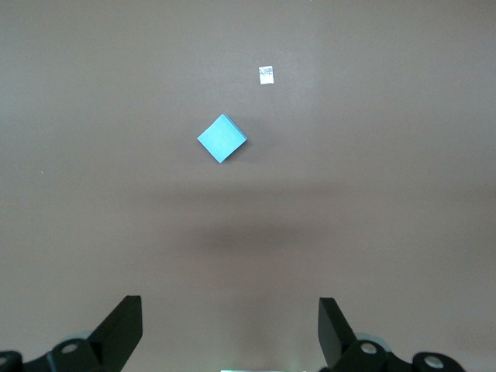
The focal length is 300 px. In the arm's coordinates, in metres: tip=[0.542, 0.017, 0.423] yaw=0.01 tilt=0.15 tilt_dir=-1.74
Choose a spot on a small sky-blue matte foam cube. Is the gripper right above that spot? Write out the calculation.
Small sky-blue matte foam cube: pixel (222, 137)
Where the gripper would land: (251, 168)
Gap right in the picture ~ -0.046 m
Gap up in the picture ~ 0.063 m
Picture right, in the arm's axes = (cos(yaw), sin(yaw)) = (cos(0.01), sin(0.01)) = (1.000, 0.010)
Picture up, in the arm's axes = (-sin(yaw), cos(yaw)) = (-0.010, 1.000)
Move = gap right * picture right + gap up * picture up = -0.046 * (1.000, 0.010) + 0.063 * (-0.010, 1.000) = (-0.047, 0.063) m
Target = tip + move = (0.542, 0.017) + (-0.047, 0.063) = (0.495, 0.080) m
Length of the move = sqrt((-0.047)**2 + 0.063**2) = 0.079 m
Lined up (within 0.02 m)? 0.079 >= 0.02, so no
